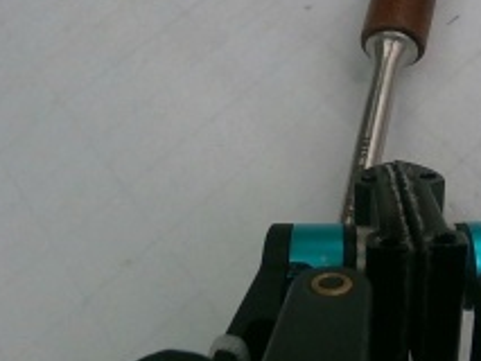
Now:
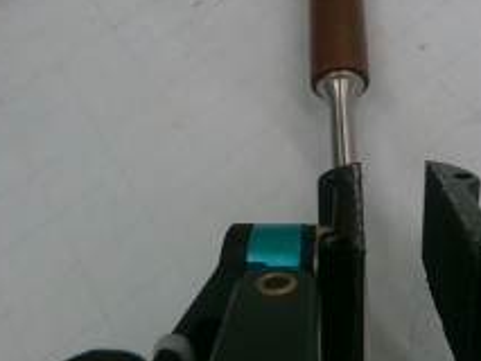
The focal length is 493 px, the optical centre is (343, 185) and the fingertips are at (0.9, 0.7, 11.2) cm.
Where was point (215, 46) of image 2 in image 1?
[97, 18]
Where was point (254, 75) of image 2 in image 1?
[137, 45]
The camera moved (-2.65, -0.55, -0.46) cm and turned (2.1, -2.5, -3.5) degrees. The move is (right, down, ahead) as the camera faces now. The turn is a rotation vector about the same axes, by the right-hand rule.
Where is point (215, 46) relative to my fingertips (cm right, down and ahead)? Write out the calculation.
In image 1: (97, 18)
Lens distortion: small
Corrected for the turn = (97, 18) rotated by (-2.1, 2.5, 3.5) degrees = (136, 27)
Shift in x = 136 - 215 = -79 px
Pixels from centre = 136 - 343 = -207 px
Depth = (focal length * move right - pixels from centre * move ahead) / shift = (493 * (-2.65) - (-207) * (-0.46)) / (-79) = (-1306.45 - 95.22) / (-79) = -1401.67 / (-79) = 17.7 cm
Right of the camera = (x - centre x) * depth / focal length = (215 - 343) * 17.7 / 493 = -4.6 cm
Down from the camera = (y - centre y) * depth / focal length = (46 - 185) * 17.7 / 493 = -5.0 cm
From the fingertips = (right, down, depth) - fingertips = (-4.6, -5.0, 17.7) - (0.9, 0.7, 11.2) = (-5.5, -5.7, 6.5) cm
Is that point where the fingertips would close? no
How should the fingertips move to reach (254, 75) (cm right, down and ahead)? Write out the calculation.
In image 1: (137, 45)
Lens distortion: small
Corrected for the turn = (137, 45) rotated by (-2.1, 2.5, 3.5) degrees = (172, 55)
Shift in x = 172 - 254 = -82 px
Pixels from centre = 172 - 343 = -171 px
Depth = (focal length * move right - pixels from centre * move ahead) / shift = (493 * (-2.65) - (-171) * (-0.46)) / (-82) = (-1306.45 - 78.66) / (-82) = -1385.11 / (-82) = 16.9 cm
Right of the camera = (x - centre x) * depth / focal length = (254 - 343) * 16.9 / 493 = -3.1 cm
Down from the camera = (y - centre y) * depth / focal length = (75 - 185) * 16.9 / 493 = -3.8 cm
From the fingertips = (right, down, depth) - fingertips = (-3.1, -3.8, 16.9) - (0.9, 0.7, 11.2) = (-4.0, -4.5, 5.7) cm
Is that point where the fingertips would close? no
